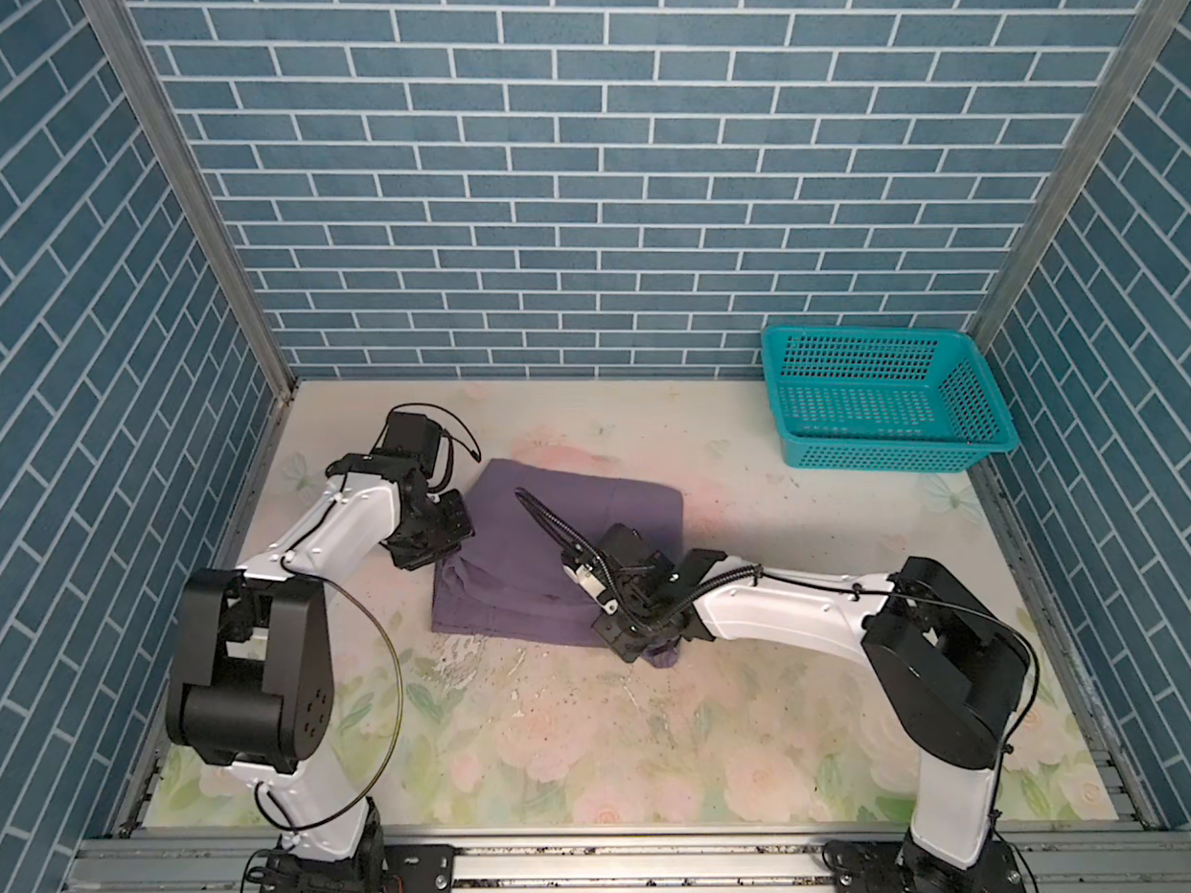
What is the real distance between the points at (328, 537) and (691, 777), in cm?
52.4
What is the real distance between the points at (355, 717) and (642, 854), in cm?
37.8
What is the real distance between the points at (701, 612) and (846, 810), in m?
0.359
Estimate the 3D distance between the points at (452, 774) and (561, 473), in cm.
46.0
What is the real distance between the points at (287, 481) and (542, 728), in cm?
56.3
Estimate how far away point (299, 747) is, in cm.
47.9
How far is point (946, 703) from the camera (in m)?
0.479
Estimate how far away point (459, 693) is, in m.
0.888
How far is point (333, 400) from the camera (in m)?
1.232
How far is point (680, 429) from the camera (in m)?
1.175
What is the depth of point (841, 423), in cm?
118.5
